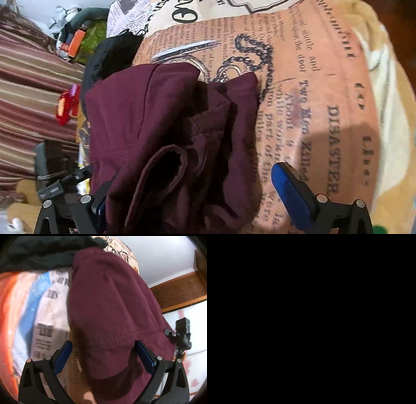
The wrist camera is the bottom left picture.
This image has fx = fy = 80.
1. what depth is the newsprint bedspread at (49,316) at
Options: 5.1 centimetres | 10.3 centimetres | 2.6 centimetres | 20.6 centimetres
10.3 centimetres
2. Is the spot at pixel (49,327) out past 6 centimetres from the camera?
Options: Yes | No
Yes
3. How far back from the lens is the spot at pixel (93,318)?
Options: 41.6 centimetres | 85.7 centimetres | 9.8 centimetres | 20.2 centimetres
9.8 centimetres
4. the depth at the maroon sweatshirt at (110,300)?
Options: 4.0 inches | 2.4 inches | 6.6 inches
4.0 inches
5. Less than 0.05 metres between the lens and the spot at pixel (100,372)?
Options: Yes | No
No
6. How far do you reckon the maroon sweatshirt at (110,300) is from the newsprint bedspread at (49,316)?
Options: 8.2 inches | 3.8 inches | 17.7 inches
3.8 inches
